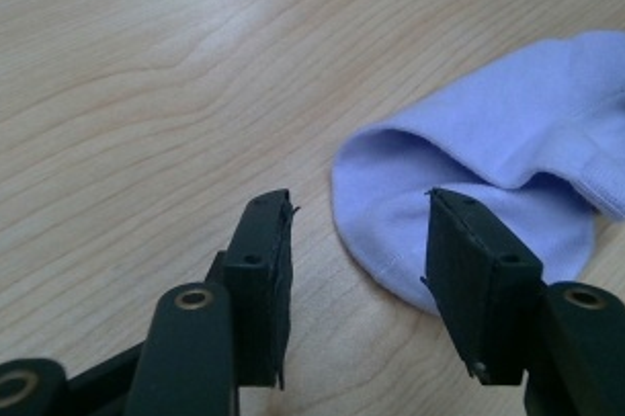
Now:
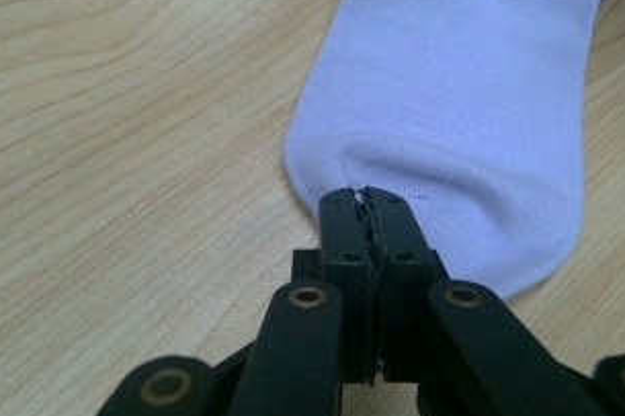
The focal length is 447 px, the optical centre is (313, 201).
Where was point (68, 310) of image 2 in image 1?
hidden
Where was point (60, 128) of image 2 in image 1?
[159, 177]
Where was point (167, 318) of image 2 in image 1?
hidden
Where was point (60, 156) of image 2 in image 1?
[160, 201]
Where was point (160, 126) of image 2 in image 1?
[241, 175]
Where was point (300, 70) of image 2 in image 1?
[356, 127]
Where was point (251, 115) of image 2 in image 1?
[317, 166]
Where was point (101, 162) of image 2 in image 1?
[194, 206]
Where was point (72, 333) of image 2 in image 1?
hidden
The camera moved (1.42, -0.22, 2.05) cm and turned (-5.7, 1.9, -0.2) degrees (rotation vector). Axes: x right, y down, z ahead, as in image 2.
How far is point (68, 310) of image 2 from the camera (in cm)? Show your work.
In image 1: hidden, so can't triangulate
Depth by eye ≈ 10.2 cm
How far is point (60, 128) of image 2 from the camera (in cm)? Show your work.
In image 1: (159, 177)
Lens distortion: small
Corrected for the turn = (159, 177) rotated by (5.7, -1.9, 0.2) degrees = (141, 131)
Disparity in x = 141 - 60 = 81 px
Pixels from centre = 141 - 313 = -172 px
Depth = (focal length · move right - pixels from centre · move ahead) / disparity = (447 · 1.42 - (-172) · 2.05) / 81 = (634.74 - (-352.6)) / 81 = 987.34 / 81 = 12.2 cm
